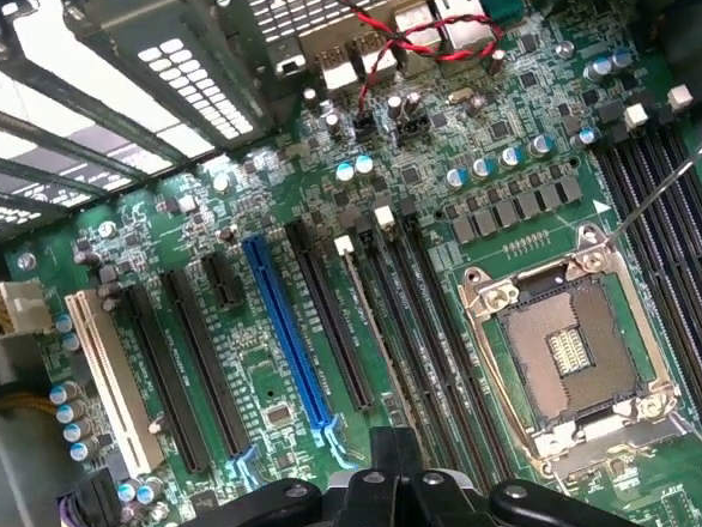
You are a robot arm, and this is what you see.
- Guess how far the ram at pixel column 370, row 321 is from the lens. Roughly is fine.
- 214mm
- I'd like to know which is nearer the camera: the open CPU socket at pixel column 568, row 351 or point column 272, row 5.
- point column 272, row 5
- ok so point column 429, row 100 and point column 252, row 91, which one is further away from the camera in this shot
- point column 429, row 100
